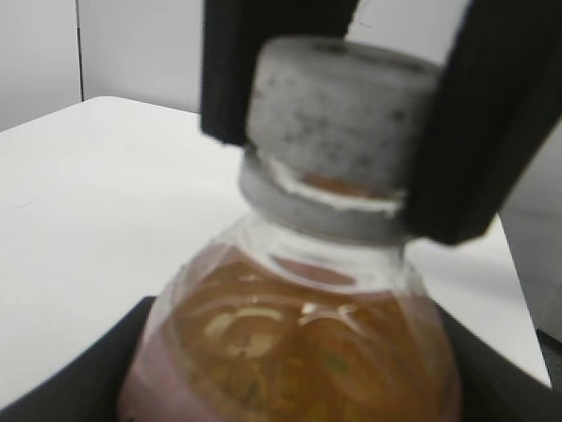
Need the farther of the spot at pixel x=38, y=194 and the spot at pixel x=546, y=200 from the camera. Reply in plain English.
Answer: It's the spot at pixel x=546, y=200.
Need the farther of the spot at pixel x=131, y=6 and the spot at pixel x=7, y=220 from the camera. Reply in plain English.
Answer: It's the spot at pixel x=131, y=6.
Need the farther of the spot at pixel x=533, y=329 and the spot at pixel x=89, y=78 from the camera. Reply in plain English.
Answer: It's the spot at pixel x=89, y=78.
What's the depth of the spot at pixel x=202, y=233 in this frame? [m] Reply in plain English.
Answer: Roughly 0.416 m from the viewpoint.
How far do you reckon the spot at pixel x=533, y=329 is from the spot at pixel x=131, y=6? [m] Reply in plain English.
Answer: Looks like 0.640 m.
